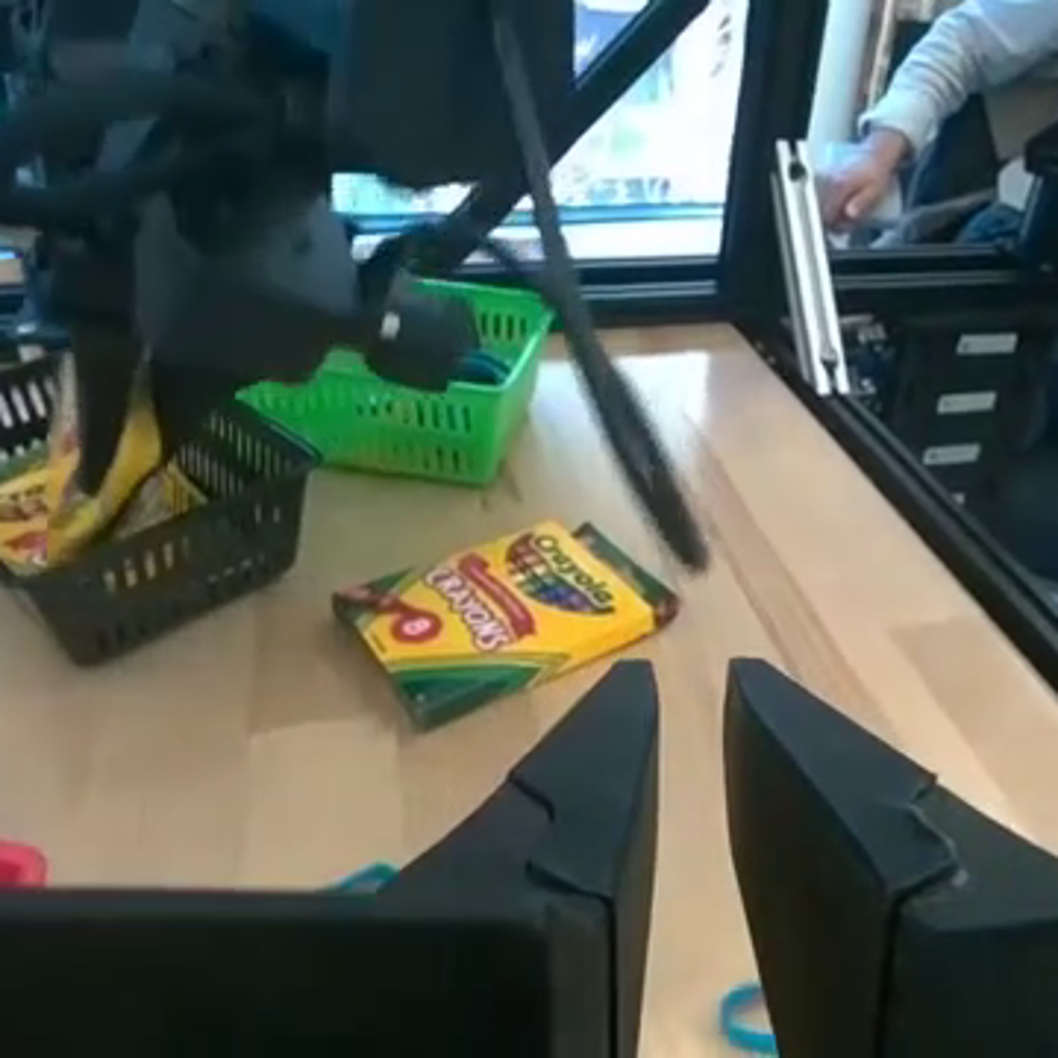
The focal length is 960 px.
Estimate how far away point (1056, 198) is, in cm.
63.6
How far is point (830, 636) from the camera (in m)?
0.365
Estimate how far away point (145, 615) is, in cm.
33.0
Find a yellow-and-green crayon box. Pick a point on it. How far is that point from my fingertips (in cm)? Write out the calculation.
Where the fingertips would meet: pixel (685, 704), depth ≈ 11.0 cm
Yellow-and-green crayon box: pixel (480, 621), depth ≈ 34.2 cm
Forward = object depth - fingertip depth = 34.2 - 11.0 = 23.2 cm
Right of the fingertips ≈ -5.2 cm
Down from the fingertips ≈ 1.1 cm
Total distance = sqrt(forward^2 + right^2 + down^2) = sqrt(23.2^2 + (-5.2)^2 + 1.1^2) = 23.8 cm
